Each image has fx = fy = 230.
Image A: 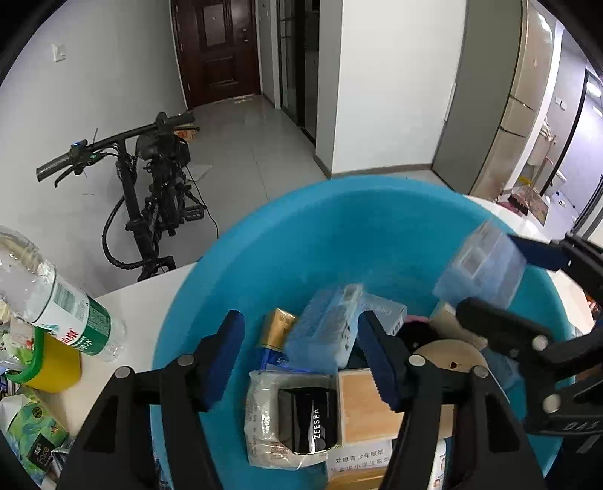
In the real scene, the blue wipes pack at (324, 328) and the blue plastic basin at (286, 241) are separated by 7.2cm, point to point.
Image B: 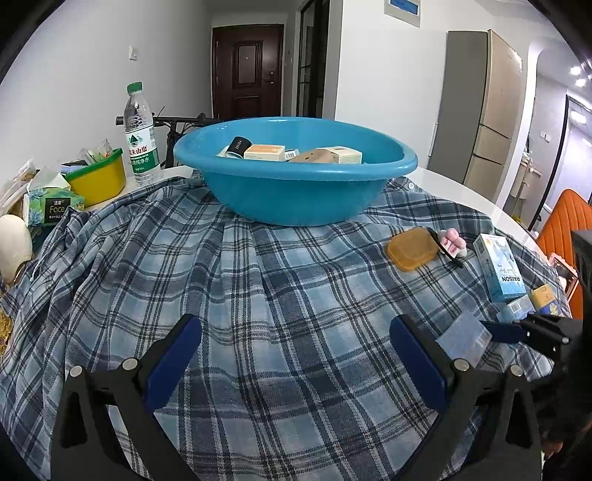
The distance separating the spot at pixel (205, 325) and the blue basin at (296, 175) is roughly 13.6cm.
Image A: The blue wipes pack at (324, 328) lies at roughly 15.1cm from the camera.
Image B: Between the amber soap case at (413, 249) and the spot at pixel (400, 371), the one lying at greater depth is the amber soap case at (413, 249).
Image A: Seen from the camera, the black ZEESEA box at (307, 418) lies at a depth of 10.8cm.
